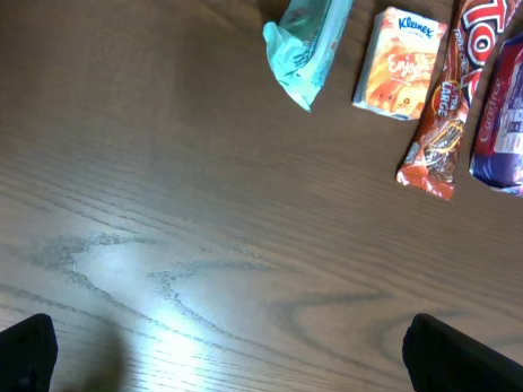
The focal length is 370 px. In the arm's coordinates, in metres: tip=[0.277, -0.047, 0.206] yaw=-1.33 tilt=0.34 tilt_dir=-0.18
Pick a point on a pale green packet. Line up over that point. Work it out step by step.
Pale green packet: at (302, 40)
Spot straight below the gripper: (189, 206)
Error right in the picture ≈ 0.076 m
Error up in the picture ≈ 0.125 m
Picture right, in the arm's axes = (cos(yaw), sin(yaw)) = (cos(-1.33), sin(-1.33)) = (0.238, -0.971)
Picture up, in the arm's axes = (-sin(yaw), cos(yaw)) = (0.971, 0.238)
Move = error right * picture right + error up * picture up = 0.076 * (0.238, -0.971) + 0.125 * (0.971, 0.238) = (0.139, -0.044) m
New position = tip + move = (0.277, -0.047) + (0.139, -0.044) = (0.416, -0.091) m
Distance to move = sqrt(0.139^2 + (-0.044)^2) = 0.146 m
Lined up before the move (within 0.02 m)? 0.146 >= 0.02, so no
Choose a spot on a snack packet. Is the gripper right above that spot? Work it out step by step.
Snack packet: at (408, 34)
Spot straight below the gripper: (189, 206)
Error right in the picture ≈ 0.161 m
Error up in the picture ≈ 0.136 m
Picture right, in the arm's axes = (cos(yaw), sin(yaw)) = (cos(-1.33), sin(-1.33)) = (0.238, -0.971)
Picture up, in the arm's axes = (-sin(yaw), cos(yaw)) = (0.971, 0.238)
Move = error right * picture right + error up * picture up = 0.161 * (0.238, -0.971) + 0.136 * (0.971, 0.238) = (0.170, -0.124) m
New position = tip + move = (0.277, -0.047) + (0.170, -0.124) = (0.447, -0.171) m
Distance to move = sqrt(0.170^2 + (-0.124)^2) = 0.210 m
Lined up (within 0.02 m)? 0.210 >= 0.02, so no
